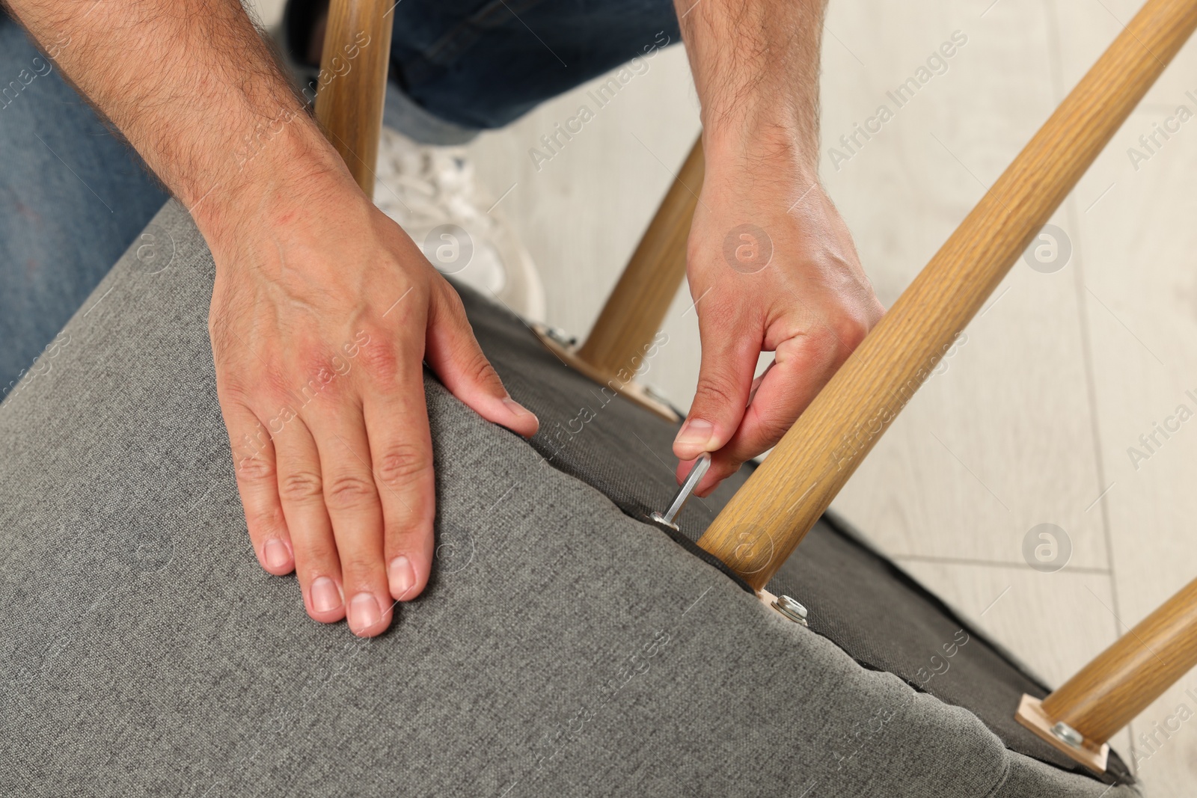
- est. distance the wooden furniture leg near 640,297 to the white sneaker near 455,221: 0.310 metres
